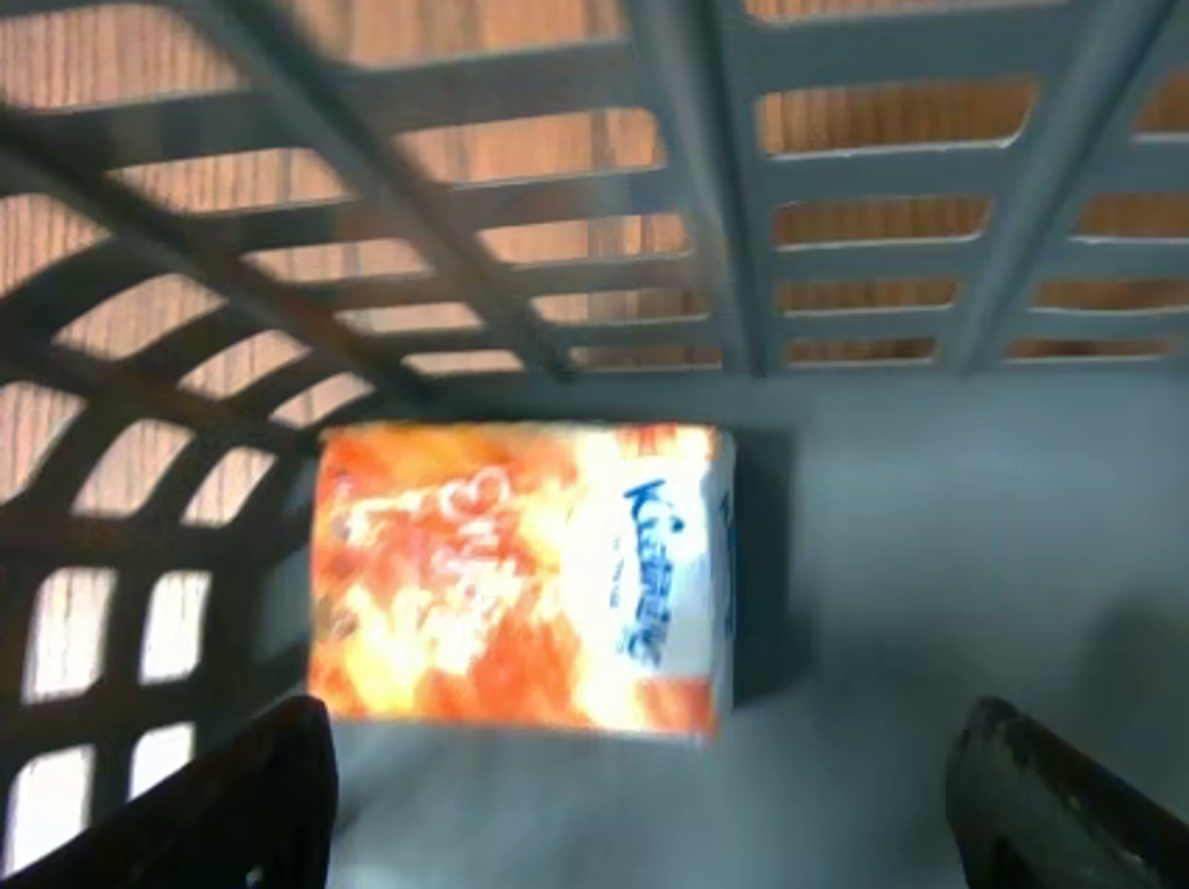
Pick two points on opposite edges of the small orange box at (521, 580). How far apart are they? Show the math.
Real span ≈ 4.8 cm
Opposite edges: (520, 726), (523, 427)
Apparent span = √((523 − 520)² + (726 − 427)²) = 299 px
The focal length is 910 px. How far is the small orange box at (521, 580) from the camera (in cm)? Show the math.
Distance from the camera = focal length × real span / apparent span = 910 × 4.8 / 299 = 14.6 cm
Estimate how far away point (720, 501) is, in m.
0.15
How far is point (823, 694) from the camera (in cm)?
16.7
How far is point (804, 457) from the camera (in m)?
0.17
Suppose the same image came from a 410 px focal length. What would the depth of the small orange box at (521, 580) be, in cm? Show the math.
Distance from the camera = focal length × real span / apparent span = 410 × 4.8 / 299 = 6.6 cm
